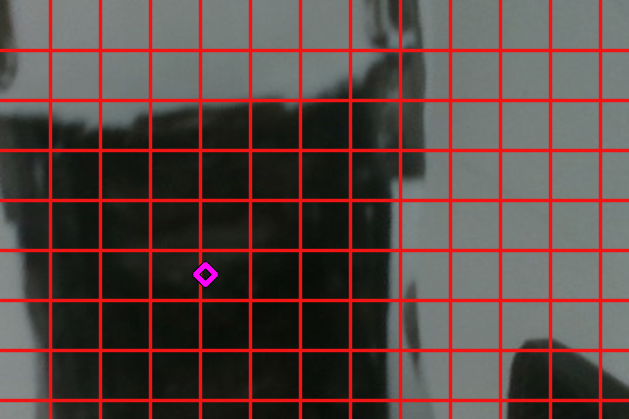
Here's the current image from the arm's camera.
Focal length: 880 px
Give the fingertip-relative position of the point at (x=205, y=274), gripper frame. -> left 0.3 inches, up 1.4 inches, back 1.1 inches
